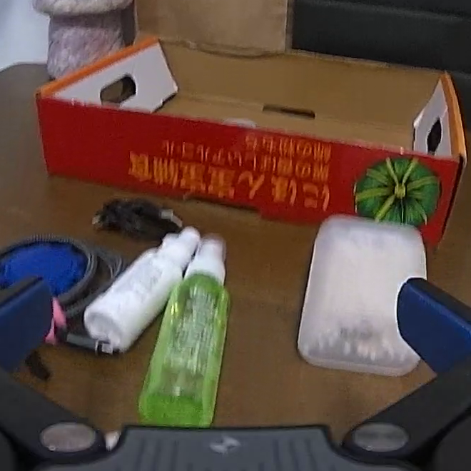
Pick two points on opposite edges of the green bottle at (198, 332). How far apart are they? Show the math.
Physical size ≈ 3.0 cm
Opposite edges: (161, 327), (225, 337)
Size in the image = √((225 − 161)² + (337 − 327)²) = 65 px
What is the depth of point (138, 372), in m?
0.246
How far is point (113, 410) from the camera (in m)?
0.223
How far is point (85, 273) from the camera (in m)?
0.292
